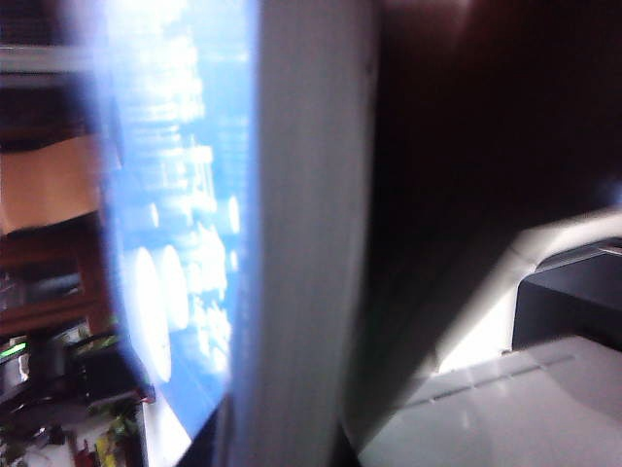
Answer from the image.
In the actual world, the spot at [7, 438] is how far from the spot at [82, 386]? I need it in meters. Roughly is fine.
0.08
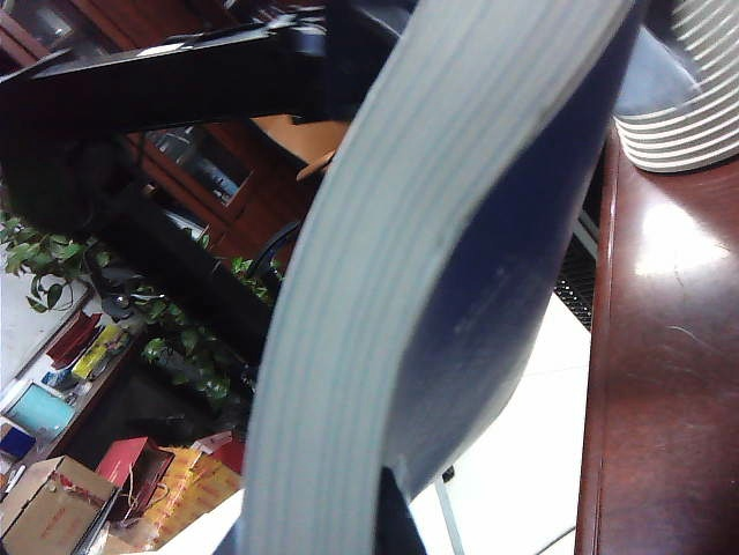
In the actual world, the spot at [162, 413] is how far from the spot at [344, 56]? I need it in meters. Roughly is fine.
1.83
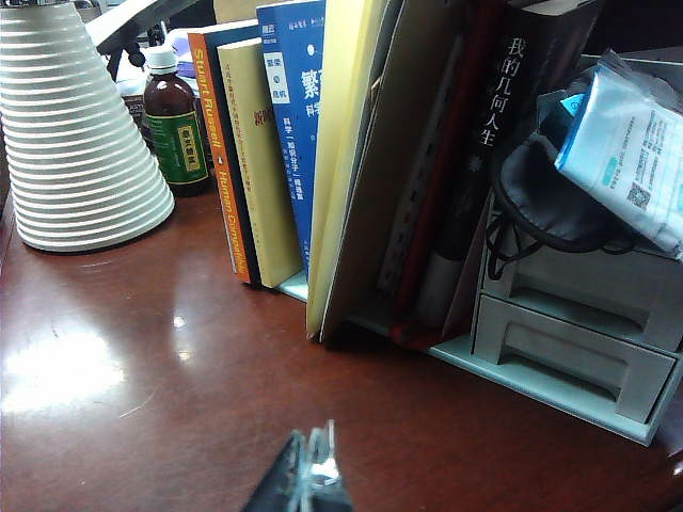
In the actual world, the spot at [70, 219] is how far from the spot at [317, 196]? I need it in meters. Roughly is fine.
0.33
